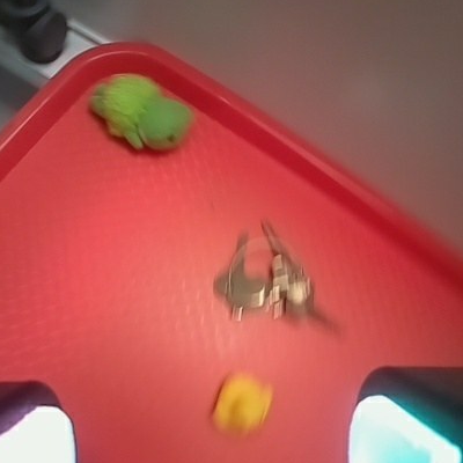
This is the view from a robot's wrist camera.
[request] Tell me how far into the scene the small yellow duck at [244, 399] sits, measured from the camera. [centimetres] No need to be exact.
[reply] 24 centimetres
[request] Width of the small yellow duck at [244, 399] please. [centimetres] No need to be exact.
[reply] 3 centimetres
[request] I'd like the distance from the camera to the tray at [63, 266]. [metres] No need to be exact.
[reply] 0.26 metres
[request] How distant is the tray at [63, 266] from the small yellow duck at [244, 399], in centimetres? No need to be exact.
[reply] 15 centimetres
